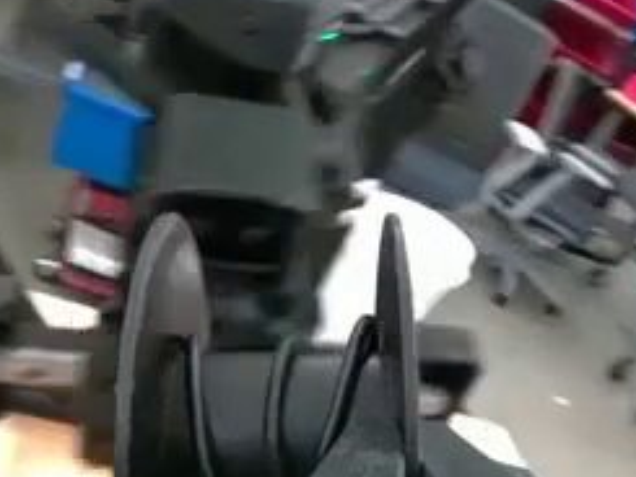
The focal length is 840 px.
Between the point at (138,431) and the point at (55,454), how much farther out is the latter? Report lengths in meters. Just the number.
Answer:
0.542
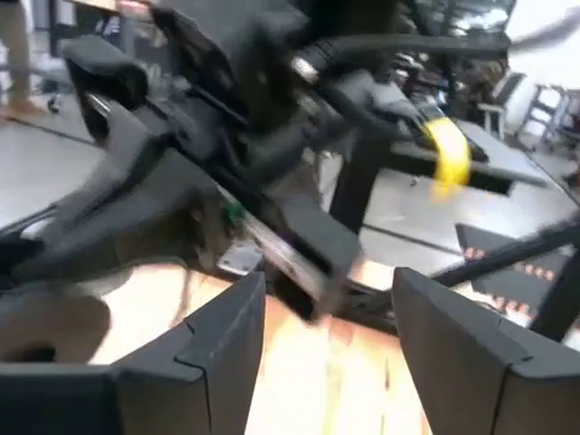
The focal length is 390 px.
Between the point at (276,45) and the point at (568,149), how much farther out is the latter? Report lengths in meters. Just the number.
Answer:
4.925
